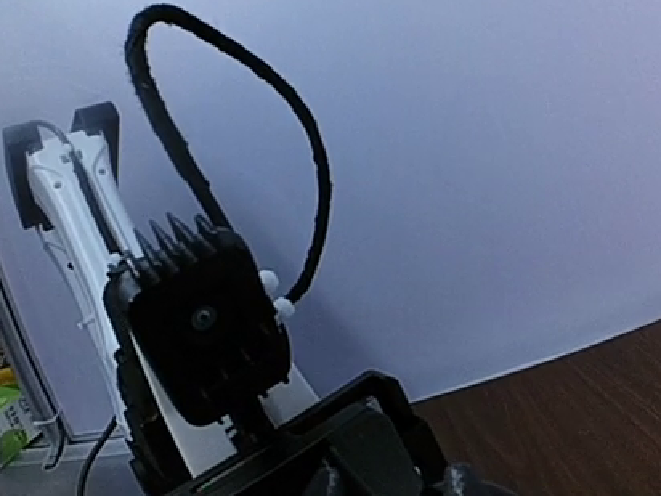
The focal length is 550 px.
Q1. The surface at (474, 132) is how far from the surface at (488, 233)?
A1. 13 centimetres

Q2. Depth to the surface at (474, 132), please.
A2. 62 centimetres

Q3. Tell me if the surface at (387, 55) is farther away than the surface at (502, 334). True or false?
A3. false

